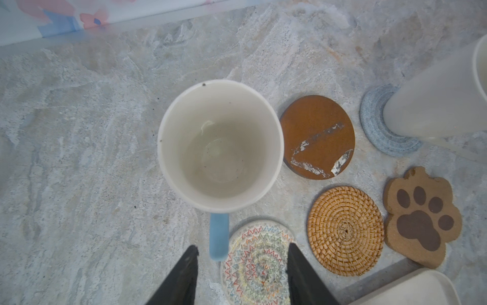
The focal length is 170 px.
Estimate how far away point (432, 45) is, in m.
0.283
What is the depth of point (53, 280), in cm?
19.1
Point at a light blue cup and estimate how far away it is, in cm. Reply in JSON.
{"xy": [208, 119], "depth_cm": 14.7}
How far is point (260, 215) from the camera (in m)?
0.223
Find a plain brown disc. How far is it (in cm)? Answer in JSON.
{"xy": [315, 121], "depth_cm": 23.3}
